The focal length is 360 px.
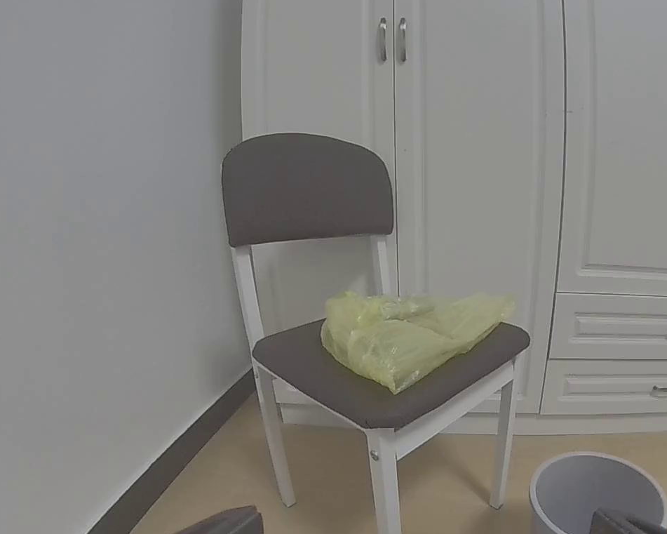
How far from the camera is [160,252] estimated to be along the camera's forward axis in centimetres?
99.5

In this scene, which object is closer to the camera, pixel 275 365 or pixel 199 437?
pixel 275 365

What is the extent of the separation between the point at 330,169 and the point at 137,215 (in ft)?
1.720

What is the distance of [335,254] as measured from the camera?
0.941 metres

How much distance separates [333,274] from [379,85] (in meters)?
0.473

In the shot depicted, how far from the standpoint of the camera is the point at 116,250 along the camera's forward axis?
85.0 cm

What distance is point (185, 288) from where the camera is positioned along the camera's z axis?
3.565 feet

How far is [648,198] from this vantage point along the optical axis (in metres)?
0.676

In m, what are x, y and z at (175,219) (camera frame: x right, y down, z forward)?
(-0.460, -0.146, 1.065)

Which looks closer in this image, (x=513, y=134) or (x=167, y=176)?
(x=513, y=134)

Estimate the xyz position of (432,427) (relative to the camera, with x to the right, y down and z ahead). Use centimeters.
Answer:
(12.7, 21.4, 44.1)

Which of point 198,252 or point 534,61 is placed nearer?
point 534,61

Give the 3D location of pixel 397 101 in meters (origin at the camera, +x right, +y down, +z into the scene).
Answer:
(0.135, -0.394, 0.833)

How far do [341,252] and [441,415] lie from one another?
1.822 ft

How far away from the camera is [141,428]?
0.844m

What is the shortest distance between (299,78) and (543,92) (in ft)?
1.900

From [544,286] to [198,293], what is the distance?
100.1cm

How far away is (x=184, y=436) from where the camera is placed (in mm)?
970

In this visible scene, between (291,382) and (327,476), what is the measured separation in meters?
0.489

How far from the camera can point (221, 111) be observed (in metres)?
1.283

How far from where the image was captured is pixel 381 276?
0.863m

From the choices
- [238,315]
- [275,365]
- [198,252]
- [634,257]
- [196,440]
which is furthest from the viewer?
[238,315]

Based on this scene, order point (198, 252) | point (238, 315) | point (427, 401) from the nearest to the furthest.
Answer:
1. point (427, 401)
2. point (198, 252)
3. point (238, 315)
